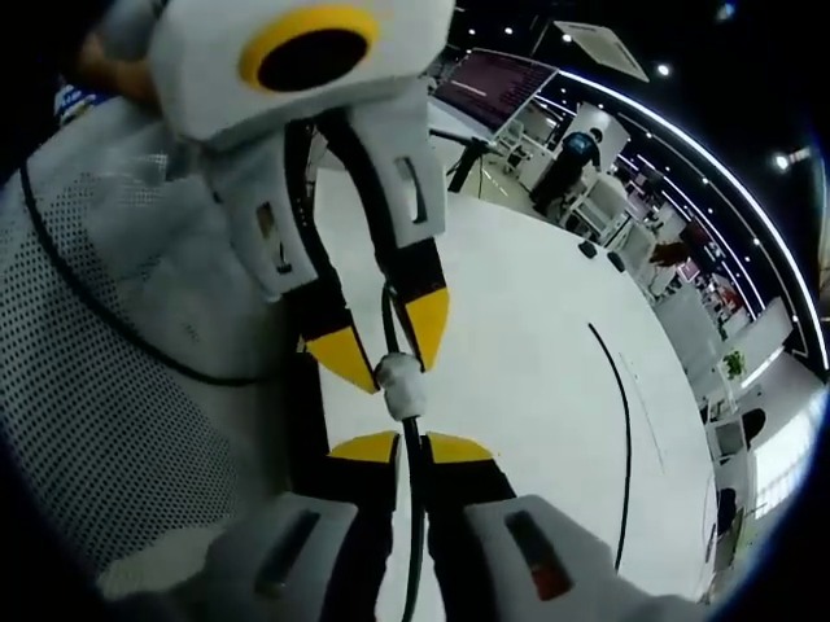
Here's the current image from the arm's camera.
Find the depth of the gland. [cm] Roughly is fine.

about 12 centimetres

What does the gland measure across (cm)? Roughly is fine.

about 2 centimetres

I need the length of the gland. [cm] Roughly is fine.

about 3 centimetres

